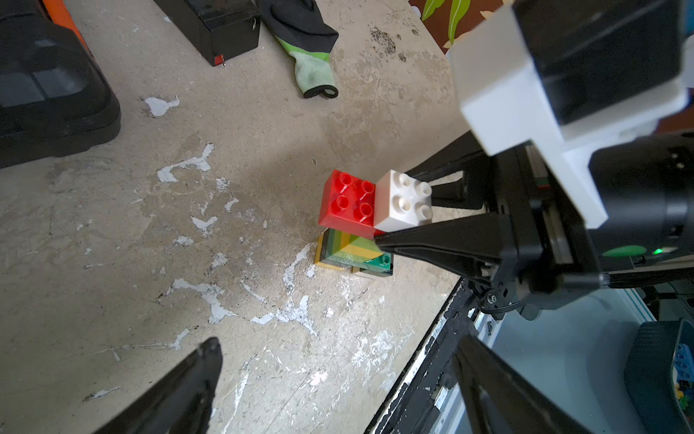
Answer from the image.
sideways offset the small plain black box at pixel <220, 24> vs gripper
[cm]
13.0 to the left
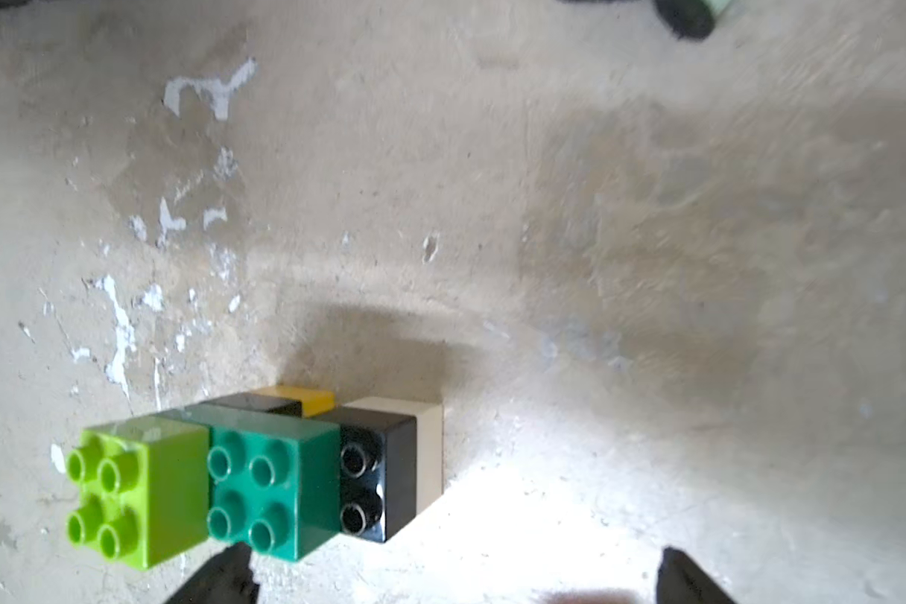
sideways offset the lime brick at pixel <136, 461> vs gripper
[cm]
8.2 to the left
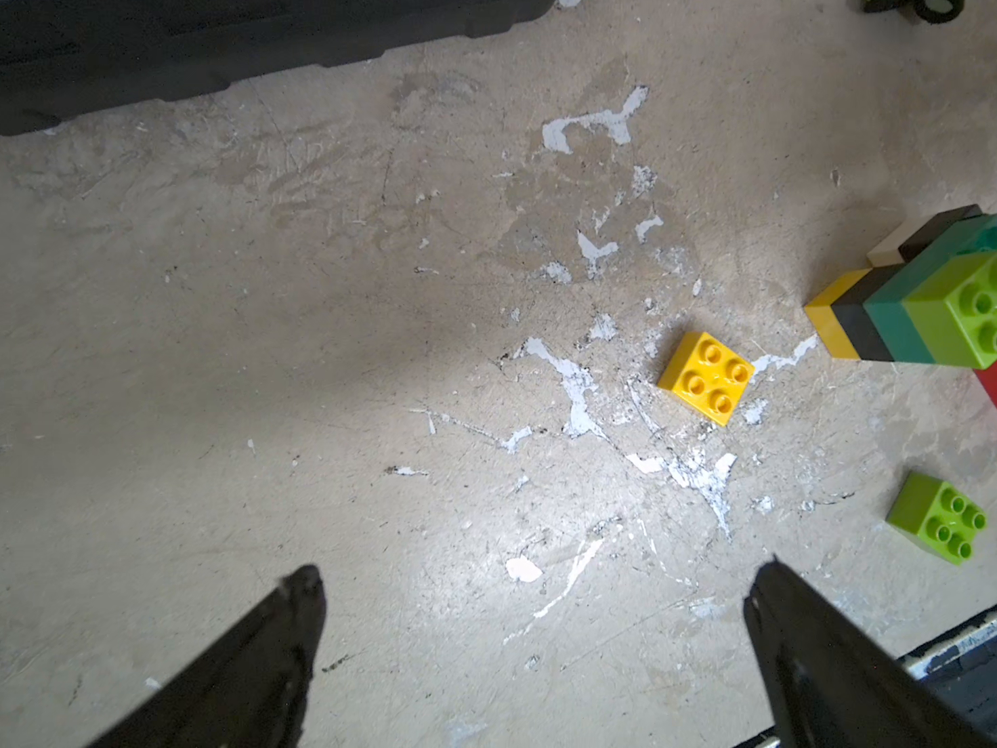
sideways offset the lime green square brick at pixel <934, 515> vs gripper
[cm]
20.3 to the right
